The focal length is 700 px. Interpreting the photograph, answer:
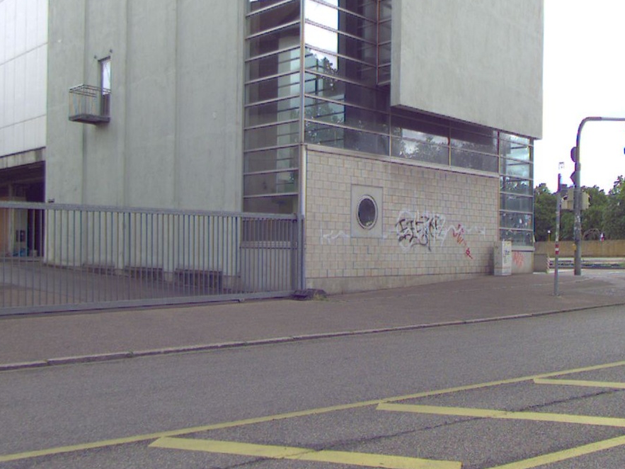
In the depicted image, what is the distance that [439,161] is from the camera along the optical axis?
21.9 m

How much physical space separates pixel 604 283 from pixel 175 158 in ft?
41.8

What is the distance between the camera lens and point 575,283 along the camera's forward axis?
18.6m

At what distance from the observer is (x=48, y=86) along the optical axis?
89.4 feet

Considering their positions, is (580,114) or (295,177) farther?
(580,114)

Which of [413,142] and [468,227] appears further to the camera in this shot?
[468,227]

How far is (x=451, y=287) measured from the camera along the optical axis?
17771 millimetres

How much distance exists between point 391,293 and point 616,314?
17.8ft

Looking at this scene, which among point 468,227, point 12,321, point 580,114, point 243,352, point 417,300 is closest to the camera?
point 243,352

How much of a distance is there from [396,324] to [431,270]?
990 cm

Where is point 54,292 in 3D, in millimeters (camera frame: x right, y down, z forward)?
(-5846, 1262, 15773)

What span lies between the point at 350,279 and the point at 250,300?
4.49m

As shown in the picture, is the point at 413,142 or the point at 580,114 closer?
the point at 413,142

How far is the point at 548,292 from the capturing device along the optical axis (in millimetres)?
16794

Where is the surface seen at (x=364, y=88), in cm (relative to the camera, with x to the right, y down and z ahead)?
(148, -397, 1974)

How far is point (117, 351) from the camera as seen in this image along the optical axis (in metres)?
9.28

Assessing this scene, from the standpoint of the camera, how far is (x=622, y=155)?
2128 cm

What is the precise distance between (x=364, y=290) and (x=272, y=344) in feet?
25.9

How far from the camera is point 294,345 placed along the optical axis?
959cm

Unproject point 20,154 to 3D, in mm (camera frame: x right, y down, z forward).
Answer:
(-13763, -3630, 32738)

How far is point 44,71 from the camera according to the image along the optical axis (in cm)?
2748

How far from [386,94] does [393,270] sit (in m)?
4.90

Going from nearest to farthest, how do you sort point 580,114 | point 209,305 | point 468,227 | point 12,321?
point 12,321, point 209,305, point 468,227, point 580,114
